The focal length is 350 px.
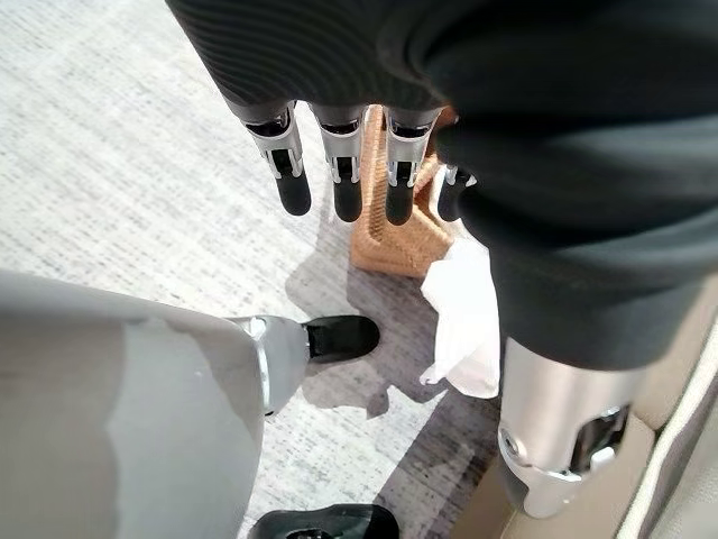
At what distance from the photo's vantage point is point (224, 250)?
0.53 meters

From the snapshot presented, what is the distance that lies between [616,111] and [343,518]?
54.5 centimetres

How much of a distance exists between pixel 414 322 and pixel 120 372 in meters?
0.49

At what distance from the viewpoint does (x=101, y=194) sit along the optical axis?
0.52 m

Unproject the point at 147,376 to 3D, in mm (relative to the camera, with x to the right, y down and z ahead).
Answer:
(-67, 26, 105)

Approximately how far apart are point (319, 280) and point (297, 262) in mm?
44

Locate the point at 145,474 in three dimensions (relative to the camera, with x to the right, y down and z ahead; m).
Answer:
(-0.062, 0.052, 0.097)

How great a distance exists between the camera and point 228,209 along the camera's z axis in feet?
1.78

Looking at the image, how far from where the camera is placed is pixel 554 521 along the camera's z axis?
1.026 feet

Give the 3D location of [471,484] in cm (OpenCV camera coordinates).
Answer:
(15.9, 29.9, 53.3)

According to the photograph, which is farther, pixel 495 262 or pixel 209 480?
pixel 209 480

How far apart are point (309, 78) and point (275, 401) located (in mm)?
200

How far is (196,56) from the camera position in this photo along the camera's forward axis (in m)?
0.58

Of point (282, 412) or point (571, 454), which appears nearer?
point (571, 454)

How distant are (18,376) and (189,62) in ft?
2.20

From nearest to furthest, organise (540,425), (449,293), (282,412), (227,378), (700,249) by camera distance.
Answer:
(700,249) < (540,425) < (227,378) < (449,293) < (282,412)

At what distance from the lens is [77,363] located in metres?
0.09

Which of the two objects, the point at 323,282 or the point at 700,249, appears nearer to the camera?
the point at 700,249

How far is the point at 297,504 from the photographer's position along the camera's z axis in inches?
19.21

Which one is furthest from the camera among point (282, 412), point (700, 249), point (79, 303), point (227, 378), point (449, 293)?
point (282, 412)

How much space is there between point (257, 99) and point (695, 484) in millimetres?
439

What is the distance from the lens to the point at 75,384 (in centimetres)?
8.7

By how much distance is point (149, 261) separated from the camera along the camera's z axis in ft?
1.68
